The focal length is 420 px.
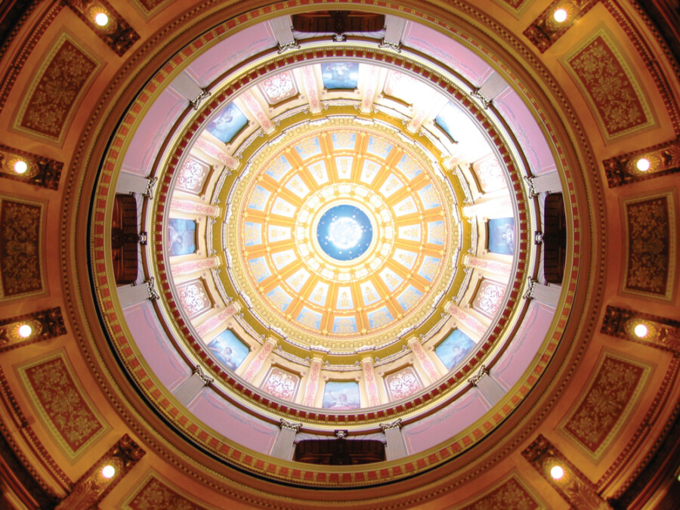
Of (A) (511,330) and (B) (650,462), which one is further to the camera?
(A) (511,330)

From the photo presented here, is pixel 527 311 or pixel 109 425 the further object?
pixel 527 311

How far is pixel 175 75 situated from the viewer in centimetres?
1151

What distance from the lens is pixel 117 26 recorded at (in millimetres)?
10000

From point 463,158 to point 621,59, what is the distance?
8225mm

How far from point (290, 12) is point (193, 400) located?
1240cm

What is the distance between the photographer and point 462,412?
47.3 feet

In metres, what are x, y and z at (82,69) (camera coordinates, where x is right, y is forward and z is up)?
(-6.27, 10.16, 4.51)

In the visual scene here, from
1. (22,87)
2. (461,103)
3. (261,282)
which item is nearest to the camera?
(22,87)

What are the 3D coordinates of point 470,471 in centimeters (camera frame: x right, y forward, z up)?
(376, 1203, -623)

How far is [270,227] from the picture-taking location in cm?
2433

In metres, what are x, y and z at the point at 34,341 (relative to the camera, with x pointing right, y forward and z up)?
(-7.83, 10.69, -2.21)

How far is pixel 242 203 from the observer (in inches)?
854

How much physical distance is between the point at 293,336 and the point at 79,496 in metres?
12.7

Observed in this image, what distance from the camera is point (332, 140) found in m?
22.4

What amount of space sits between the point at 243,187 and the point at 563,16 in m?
15.5

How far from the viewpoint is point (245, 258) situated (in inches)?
892

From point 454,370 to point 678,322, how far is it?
749 centimetres

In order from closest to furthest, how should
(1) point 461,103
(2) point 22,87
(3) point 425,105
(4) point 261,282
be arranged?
(2) point 22,87 < (1) point 461,103 < (3) point 425,105 < (4) point 261,282

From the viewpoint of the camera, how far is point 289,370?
19.8m

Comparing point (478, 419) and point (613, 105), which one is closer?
point (613, 105)

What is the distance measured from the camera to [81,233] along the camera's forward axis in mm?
11227

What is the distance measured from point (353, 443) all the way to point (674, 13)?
14.6 meters
